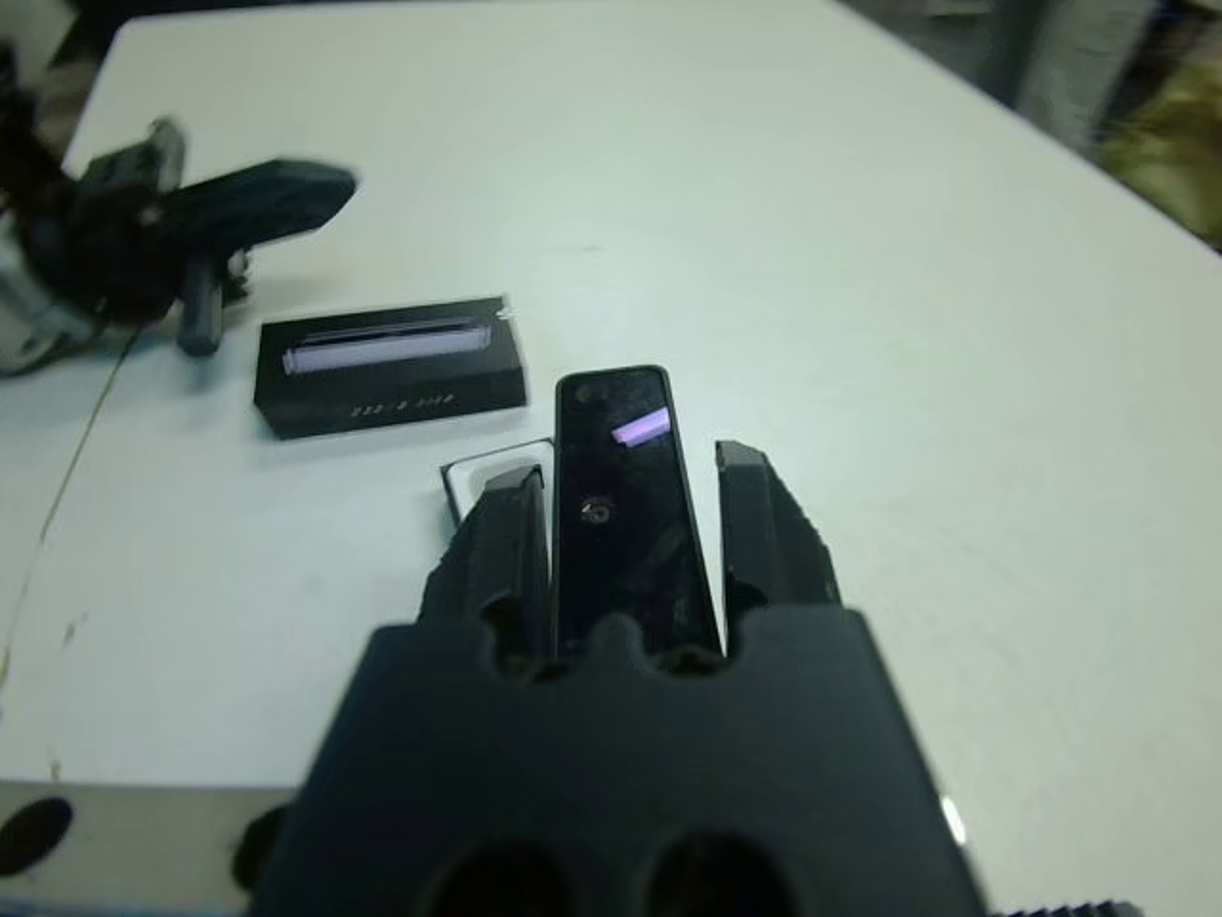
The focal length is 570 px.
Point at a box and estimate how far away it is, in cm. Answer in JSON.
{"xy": [337, 373], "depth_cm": 23.1}
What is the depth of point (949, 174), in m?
0.452
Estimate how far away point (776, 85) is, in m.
0.519
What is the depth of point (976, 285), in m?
0.364
